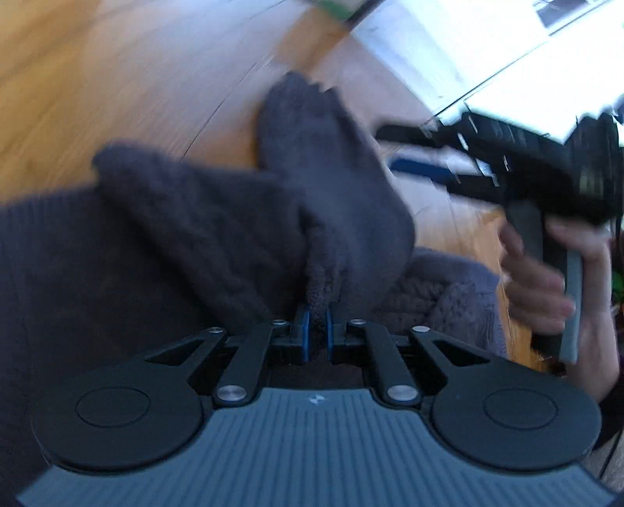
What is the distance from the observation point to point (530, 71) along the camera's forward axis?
0.653 metres

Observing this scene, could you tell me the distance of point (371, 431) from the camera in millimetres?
50

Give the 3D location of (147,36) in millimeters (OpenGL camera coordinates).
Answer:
(-197, 249, -237)

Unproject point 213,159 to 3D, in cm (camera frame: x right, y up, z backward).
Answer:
(-8.7, 7.4, -23.6)

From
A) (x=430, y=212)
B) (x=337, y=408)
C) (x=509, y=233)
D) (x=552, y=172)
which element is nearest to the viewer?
(x=337, y=408)

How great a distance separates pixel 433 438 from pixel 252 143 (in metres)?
0.273

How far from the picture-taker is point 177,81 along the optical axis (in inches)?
9.56

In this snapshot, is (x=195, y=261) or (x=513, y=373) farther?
(x=195, y=261)

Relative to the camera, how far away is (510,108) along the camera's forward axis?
2.581ft

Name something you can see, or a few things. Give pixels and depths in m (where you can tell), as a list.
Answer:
- wooden floor [117,78]: 0.195 m
- sleeve [319,156]
- dark grey knitted sweater [203,218]

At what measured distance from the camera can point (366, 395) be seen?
0.061 meters

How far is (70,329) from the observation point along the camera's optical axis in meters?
0.104

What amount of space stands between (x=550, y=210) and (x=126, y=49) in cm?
41.7

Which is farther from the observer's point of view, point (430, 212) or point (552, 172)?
point (430, 212)

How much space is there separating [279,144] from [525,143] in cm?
19.1

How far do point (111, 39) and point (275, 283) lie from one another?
323 millimetres

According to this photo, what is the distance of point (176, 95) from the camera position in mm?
235

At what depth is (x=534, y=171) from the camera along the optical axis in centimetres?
14.2
